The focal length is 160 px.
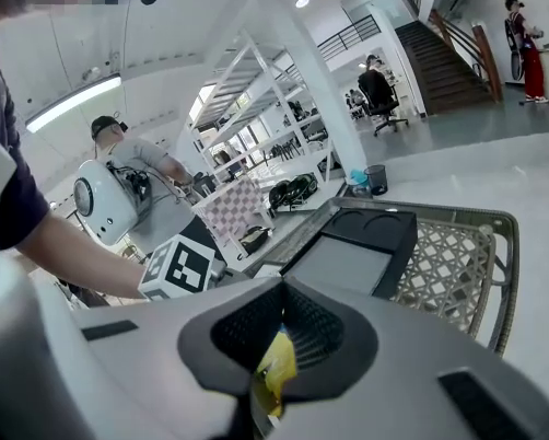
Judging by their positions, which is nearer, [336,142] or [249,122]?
[336,142]

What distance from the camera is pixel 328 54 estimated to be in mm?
4427

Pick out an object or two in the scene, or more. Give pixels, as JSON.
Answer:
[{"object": "yellow scrap", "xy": [275, 362]}]

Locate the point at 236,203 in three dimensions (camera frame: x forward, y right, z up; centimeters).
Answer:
(185.9, -43.1, 18.8)

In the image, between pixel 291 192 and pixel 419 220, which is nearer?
pixel 419 220

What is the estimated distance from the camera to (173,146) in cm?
501.8

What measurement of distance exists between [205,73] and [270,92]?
6.597 ft

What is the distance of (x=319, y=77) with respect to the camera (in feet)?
3.859

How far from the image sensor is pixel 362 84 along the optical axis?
212.3 centimetres

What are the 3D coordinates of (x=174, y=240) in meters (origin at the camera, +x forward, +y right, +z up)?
(0.189, -0.122, -0.027)

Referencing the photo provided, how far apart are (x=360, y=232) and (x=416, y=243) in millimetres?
133

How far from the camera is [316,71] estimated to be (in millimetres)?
1157

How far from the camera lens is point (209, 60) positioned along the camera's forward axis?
1847mm

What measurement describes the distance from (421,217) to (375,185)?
55.82 inches

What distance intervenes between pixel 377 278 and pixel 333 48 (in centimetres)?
807.4

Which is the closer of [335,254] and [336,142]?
[335,254]

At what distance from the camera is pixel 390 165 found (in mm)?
1450

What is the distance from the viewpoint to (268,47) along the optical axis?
1.116 meters
